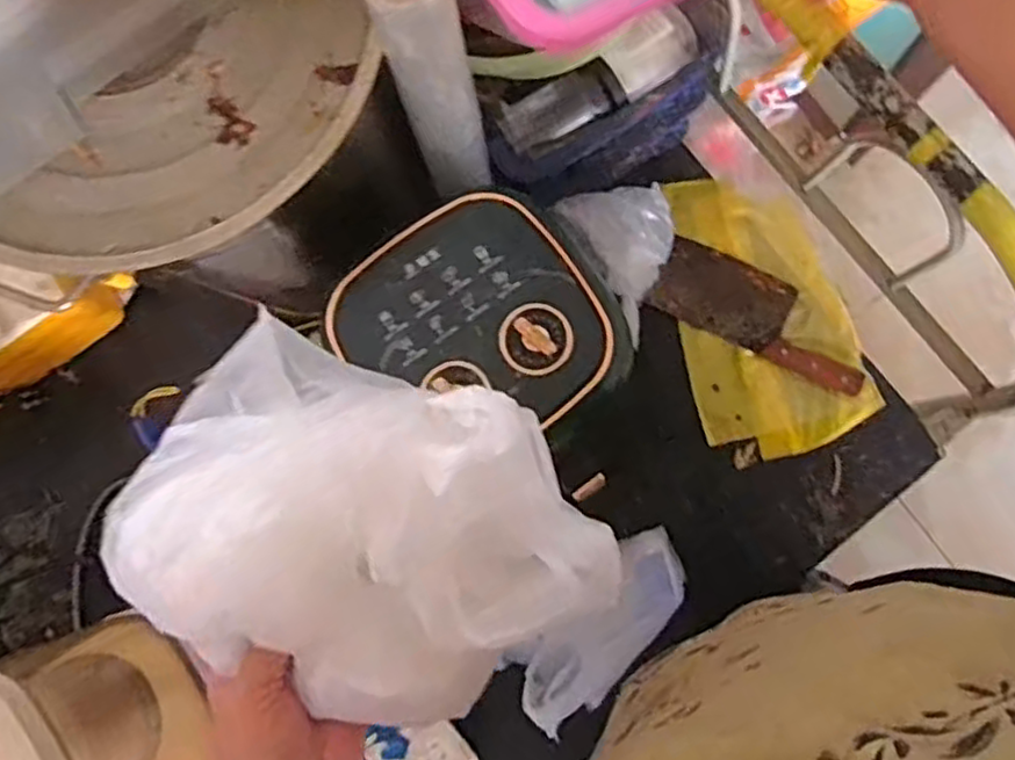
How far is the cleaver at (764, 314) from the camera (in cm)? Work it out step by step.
Edge pixels: (658, 278), (866, 376)
Real size ≈ 28.9 cm
Size in the image = √((866 − 658)² + (376 − 278)²) = 230 px
Focal length ≈ 770 px
Depth = focal length × real size ÷ size in the image = 770 × 28.9 ÷ 230 = 96.8 cm
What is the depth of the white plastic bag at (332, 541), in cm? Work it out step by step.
Edge pixels: (230, 347), (599, 612)
Real size ≈ 20.1 cm
Size in the image = √((599 − 230)² + (612 − 347)²) = 454 px
Depth = focal length × real size ÷ size in the image = 770 × 20.1 ÷ 454 = 34.1 cm
